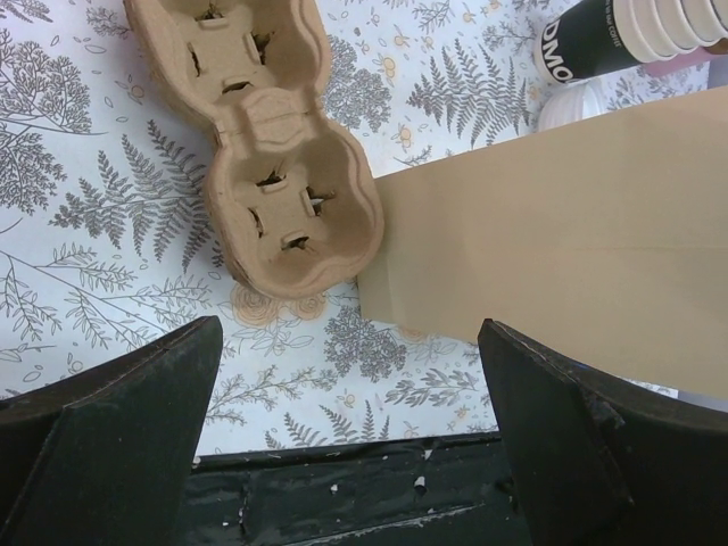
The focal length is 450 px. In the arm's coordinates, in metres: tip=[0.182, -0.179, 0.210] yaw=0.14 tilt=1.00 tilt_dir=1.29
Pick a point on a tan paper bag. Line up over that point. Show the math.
Tan paper bag: at (580, 233)
Spot straight below the gripper: (207, 301)
Offset right in the picture ≈ 0.110 m
Offset up in the picture ≈ 0.038 m
Picture right, in the arm's axes = (cos(yaw), sin(yaw)) = (cos(0.14), sin(0.14)) = (0.990, 0.140)
Picture up, in the arm's axes = (-sin(yaw), cos(yaw)) = (-0.140, 0.990)
Move = offset right × picture right + offset up × picture up = 0.110 × (0.990, 0.140) + 0.038 × (-0.140, 0.990) = (0.104, 0.053) m
Target = tip + move = (0.182, -0.179) + (0.104, 0.053) = (0.286, -0.126) m
Length of the move = √(0.104² + 0.053²) = 0.117 m
Lined up before moving (within 0.02 m)? 0.117 ≥ 0.02, so no
